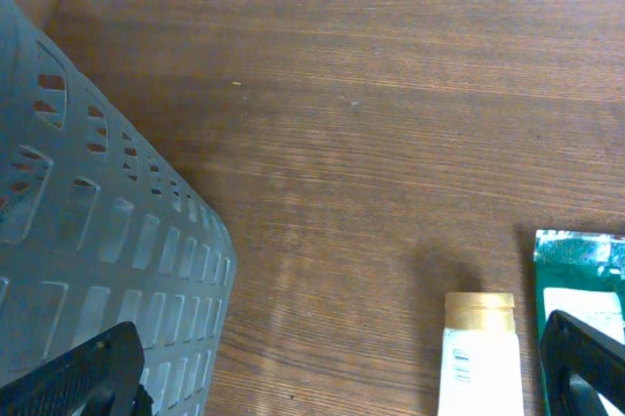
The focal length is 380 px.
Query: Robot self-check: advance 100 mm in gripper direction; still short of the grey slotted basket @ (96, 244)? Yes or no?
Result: no
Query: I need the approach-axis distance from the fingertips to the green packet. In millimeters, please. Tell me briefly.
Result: 156 mm ahead.
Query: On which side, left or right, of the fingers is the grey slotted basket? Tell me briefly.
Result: left
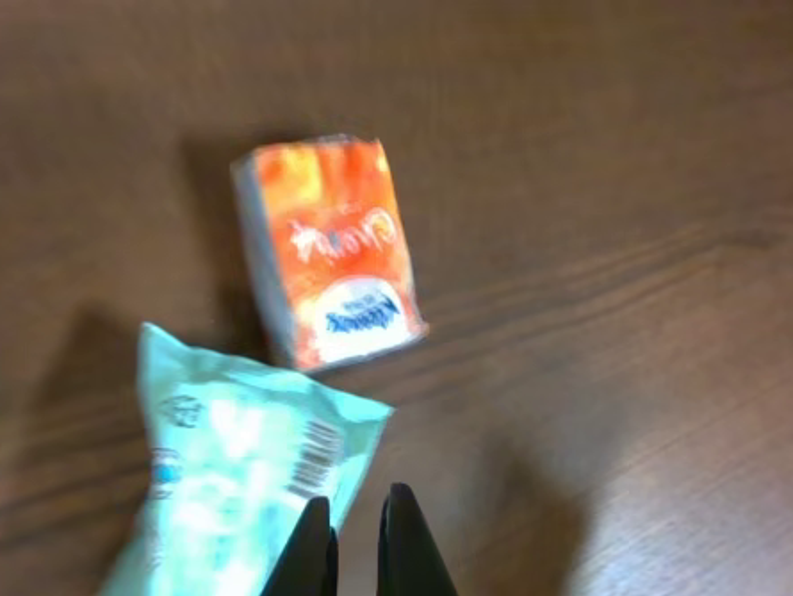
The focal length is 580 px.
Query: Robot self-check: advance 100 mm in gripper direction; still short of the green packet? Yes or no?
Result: no
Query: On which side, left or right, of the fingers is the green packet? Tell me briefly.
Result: left
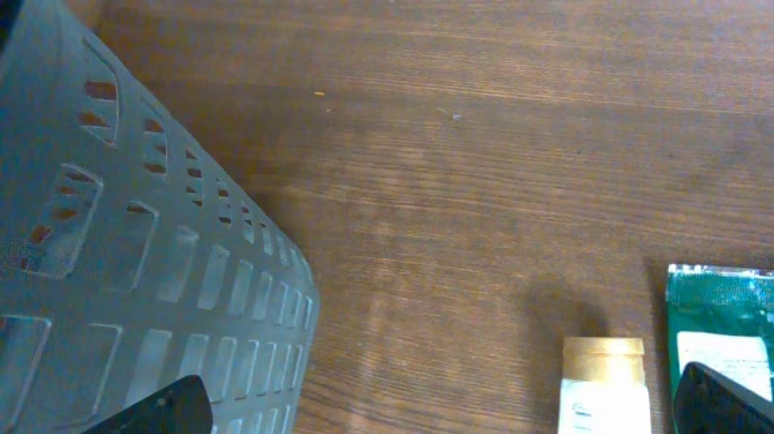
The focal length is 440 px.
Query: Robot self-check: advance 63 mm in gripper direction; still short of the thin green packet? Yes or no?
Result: yes
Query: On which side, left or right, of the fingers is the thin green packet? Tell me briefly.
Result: right
